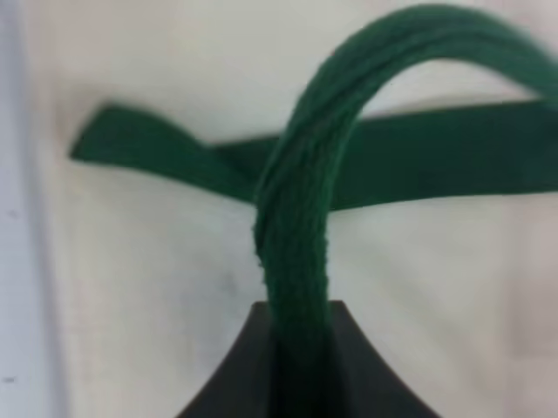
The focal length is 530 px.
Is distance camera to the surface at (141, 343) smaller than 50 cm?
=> Yes
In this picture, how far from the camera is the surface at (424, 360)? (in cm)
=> 27.4 cm.
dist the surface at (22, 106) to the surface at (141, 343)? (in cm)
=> Somewhere around 12.3 cm.
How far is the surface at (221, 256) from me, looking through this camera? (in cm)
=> Around 25.4 cm.
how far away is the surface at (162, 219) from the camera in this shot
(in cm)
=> Approximately 24.9 cm.
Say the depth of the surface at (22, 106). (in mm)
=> That's 235 mm.
